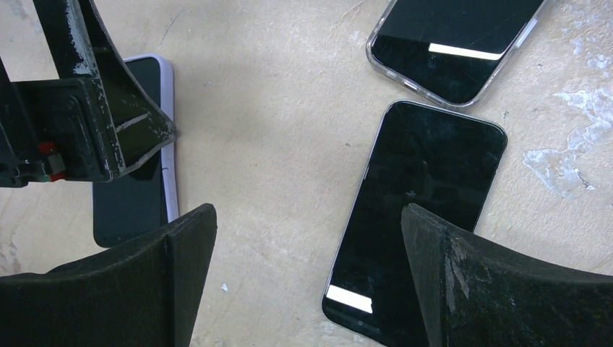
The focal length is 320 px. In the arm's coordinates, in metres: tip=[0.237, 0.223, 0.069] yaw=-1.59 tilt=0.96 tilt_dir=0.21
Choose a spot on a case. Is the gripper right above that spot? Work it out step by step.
Case: pixel (384, 70)
Spot straight below the gripper: (338, 204)
Error right in the image ≈ 0.031 m
Error up in the image ≈ 0.083 m
Image right, in the arm's axes = (cos(yaw), sin(yaw)) = (cos(-1.59), sin(-1.59)) = (-0.019, -1.000)
Image up, in the arm's axes = (-sin(yaw), cos(yaw)) = (1.000, -0.019)
Move = error right · image right + error up · image up = 0.031 · (-0.019, -1.000) + 0.083 · (1.000, -0.019) = (0.082, -0.033) m
Target = tip + move = (0.237, 0.223) + (0.082, -0.033) = (0.319, 0.190) m
Distance to move = √(0.082² + (-0.033)²) = 0.088 m
Lined up (within 0.02 m)? 0.088 ≥ 0.02, so no
